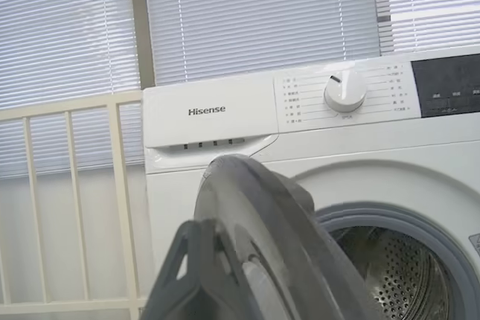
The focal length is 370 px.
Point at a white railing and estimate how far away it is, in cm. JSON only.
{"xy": [108, 101], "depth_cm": 112.8}
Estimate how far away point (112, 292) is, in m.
1.26
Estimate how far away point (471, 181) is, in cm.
46.8
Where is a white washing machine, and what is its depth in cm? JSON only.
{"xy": [425, 142], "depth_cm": 47.4}
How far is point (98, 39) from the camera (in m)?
1.28
